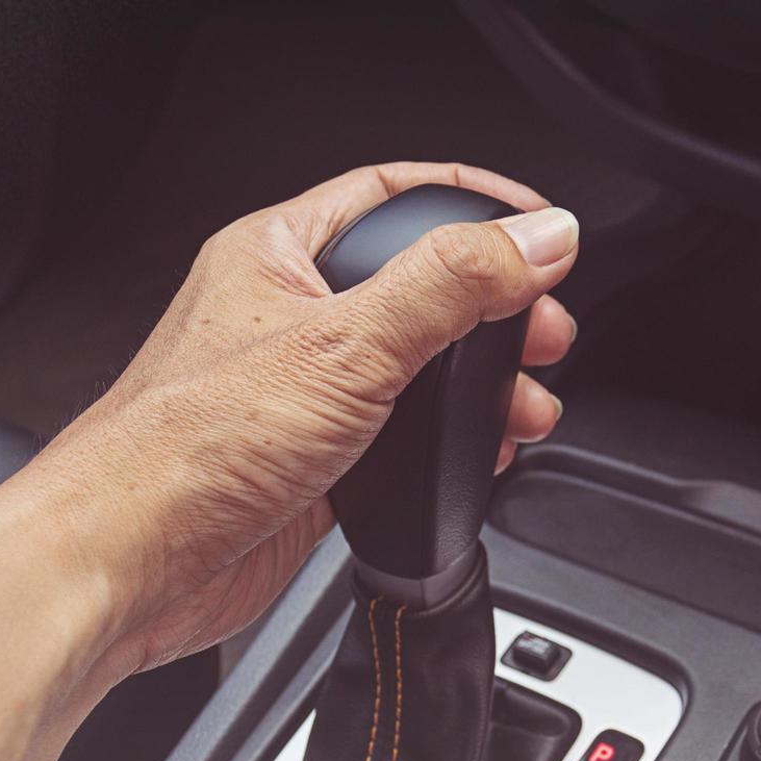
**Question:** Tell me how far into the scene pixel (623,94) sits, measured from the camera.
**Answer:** 29.0 inches

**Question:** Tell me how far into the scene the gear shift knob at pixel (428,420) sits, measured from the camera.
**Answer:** 22.6 inches

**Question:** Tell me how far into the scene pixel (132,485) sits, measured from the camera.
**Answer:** 21.8 inches

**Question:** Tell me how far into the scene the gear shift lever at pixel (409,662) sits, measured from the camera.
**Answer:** 23.9 inches

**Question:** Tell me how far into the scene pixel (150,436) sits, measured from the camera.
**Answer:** 22.1 inches

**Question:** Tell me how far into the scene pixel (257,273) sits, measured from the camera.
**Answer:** 23.5 inches

